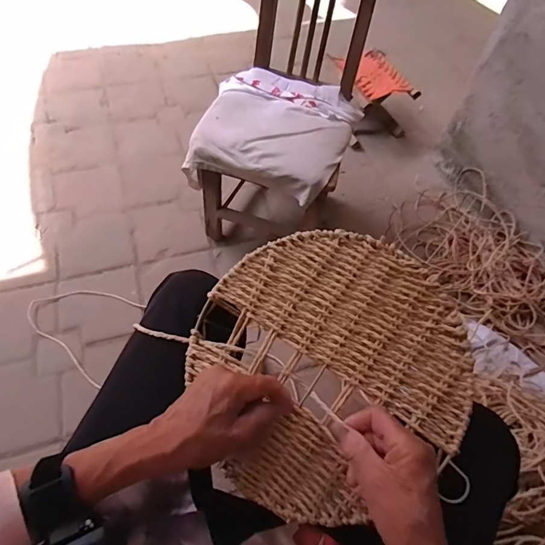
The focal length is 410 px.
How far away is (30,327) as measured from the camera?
1.00 metres

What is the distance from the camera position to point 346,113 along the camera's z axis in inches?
39.82

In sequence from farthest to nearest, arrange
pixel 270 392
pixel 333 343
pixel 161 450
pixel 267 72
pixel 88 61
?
pixel 88 61 > pixel 267 72 > pixel 333 343 > pixel 270 392 > pixel 161 450

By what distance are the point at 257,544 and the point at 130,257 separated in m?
0.89

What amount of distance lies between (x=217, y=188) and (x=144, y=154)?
1.601 feet

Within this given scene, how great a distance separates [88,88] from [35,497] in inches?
62.95

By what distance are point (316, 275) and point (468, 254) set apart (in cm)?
94.5

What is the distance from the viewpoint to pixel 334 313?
0.43 metres

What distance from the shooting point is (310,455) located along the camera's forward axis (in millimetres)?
402

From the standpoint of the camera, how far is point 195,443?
329 millimetres

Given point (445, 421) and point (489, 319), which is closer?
point (445, 421)

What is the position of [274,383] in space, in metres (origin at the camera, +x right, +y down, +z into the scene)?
(0.002, 0.102, 0.379)

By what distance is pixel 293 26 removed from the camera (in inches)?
39.53

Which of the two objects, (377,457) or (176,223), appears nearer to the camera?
(377,457)

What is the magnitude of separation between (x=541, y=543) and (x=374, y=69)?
141.0cm

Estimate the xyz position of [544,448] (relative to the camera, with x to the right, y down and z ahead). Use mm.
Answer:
(552, 357, 836)

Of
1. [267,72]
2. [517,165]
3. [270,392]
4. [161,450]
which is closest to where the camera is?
[161,450]

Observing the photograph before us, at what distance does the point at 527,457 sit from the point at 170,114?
4.864 ft

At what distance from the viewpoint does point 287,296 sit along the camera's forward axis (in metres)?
0.44

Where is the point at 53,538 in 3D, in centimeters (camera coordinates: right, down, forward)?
(-16.5, 20.1, 31.0)

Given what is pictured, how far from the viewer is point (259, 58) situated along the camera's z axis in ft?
3.46

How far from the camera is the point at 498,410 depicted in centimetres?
94.9

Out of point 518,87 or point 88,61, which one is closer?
point 518,87
